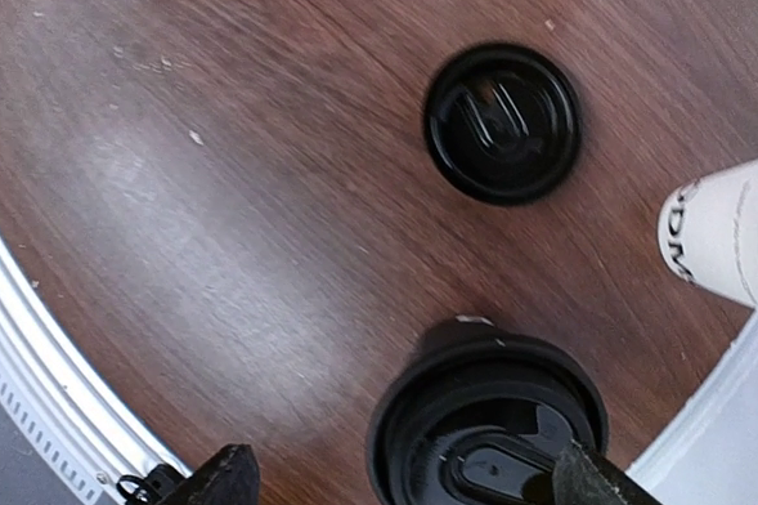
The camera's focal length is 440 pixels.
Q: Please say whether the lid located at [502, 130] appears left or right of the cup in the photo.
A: left
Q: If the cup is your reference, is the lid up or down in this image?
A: up
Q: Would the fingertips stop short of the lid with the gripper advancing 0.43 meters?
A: nope
